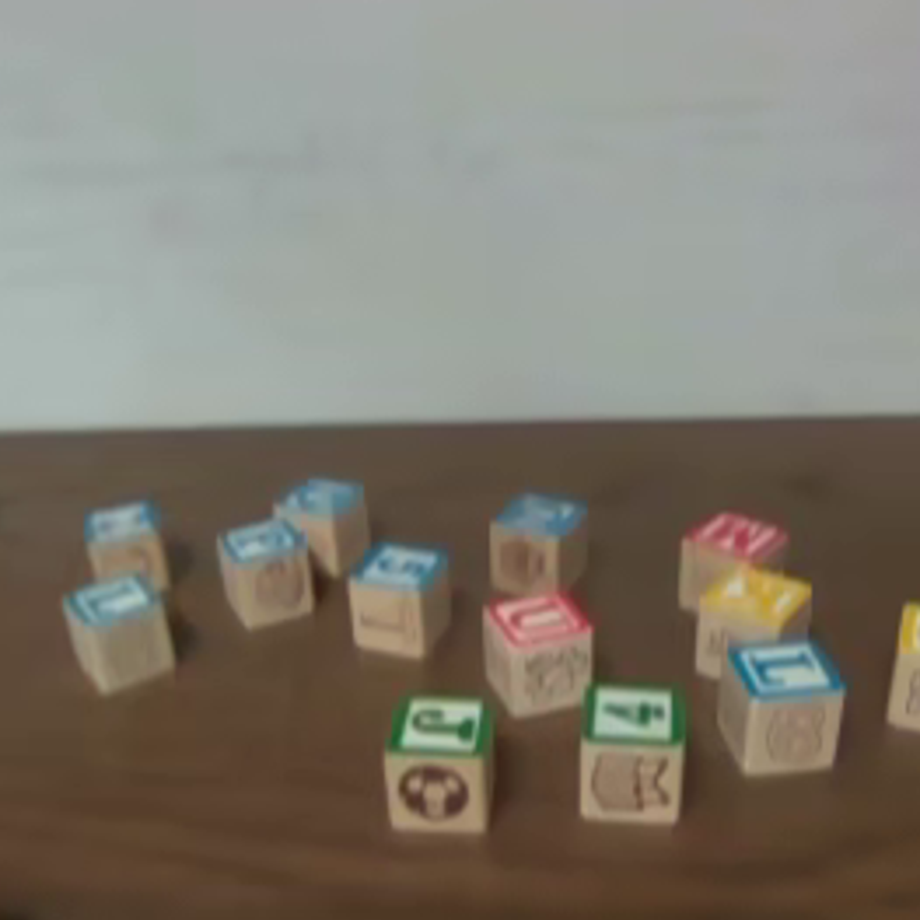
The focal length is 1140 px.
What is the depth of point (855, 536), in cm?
48.9
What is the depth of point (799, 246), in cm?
56.4
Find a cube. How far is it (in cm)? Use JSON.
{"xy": [439, 732], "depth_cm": 34.5}
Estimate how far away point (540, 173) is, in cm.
56.0
